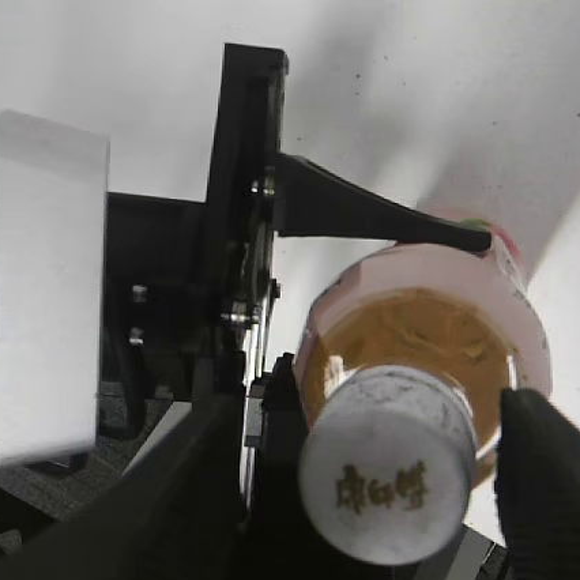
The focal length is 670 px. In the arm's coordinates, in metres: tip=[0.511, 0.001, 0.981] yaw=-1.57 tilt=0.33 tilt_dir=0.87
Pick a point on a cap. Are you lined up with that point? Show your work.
Cap: at (387, 470)
Where the gripper would land: (370, 441)
Gap right in the image ≈ 0.007 m
Gap up in the image ≈ 0.002 m
Image right, in the arm's axes = (cos(yaw), sin(yaw)) = (cos(-1.57), sin(-1.57)) = (0.001, -1.000)
Image up, in the arm's axes = (-sin(yaw), cos(yaw)) = (1.000, 0.001)
Move = gap right · image right + gap up · image up = 0.007 · (0.001, -1.000) + 0.002 · (1.000, 0.001) = (0.002, -0.007) m
Goal = tip + move = (0.511, 0.001) + (0.002, -0.007) = (0.513, -0.006) m
Distance to move = √(0.002² + (-0.007)²) = 0.007 m
Lined up (within 0.02 m)? 0.007 < 0.02, so yes
